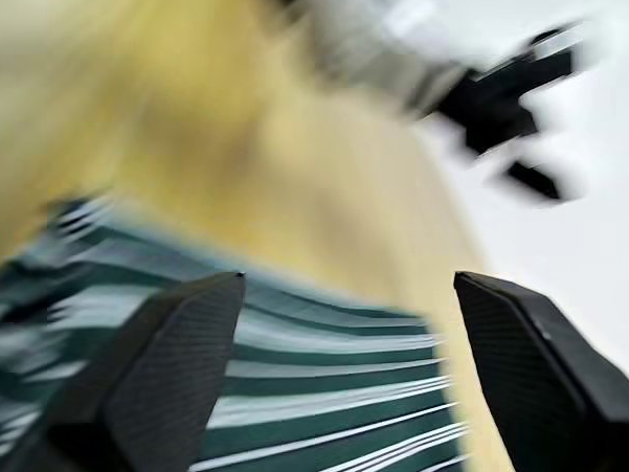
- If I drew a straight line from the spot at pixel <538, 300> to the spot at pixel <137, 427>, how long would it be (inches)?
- I get 3.4 in.
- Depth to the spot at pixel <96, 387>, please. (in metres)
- Close to 0.056 m.
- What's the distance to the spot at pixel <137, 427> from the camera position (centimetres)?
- Estimated at 5.9 cm.
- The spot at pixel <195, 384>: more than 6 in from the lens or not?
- no
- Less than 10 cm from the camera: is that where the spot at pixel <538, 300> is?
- yes
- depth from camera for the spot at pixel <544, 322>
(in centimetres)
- 6.1 cm or so.
